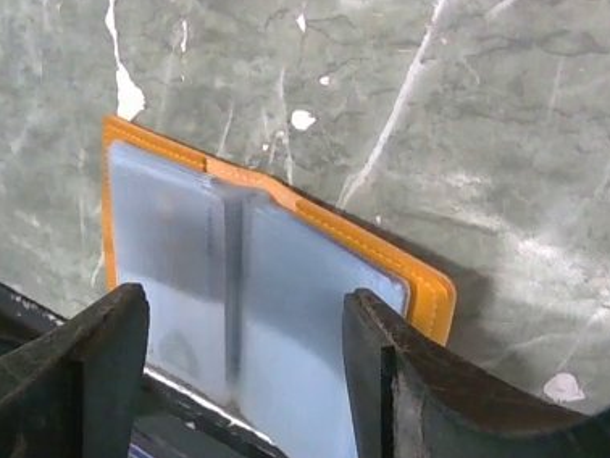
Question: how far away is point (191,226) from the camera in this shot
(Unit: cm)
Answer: 22.4 centimeters

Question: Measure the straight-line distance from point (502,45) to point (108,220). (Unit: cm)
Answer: 17.5 centimeters

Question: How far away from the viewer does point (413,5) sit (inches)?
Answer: 6.3 inches

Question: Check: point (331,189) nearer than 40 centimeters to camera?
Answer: Yes

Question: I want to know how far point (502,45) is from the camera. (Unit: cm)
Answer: 15.3 centimeters

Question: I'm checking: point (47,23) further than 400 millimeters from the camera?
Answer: No

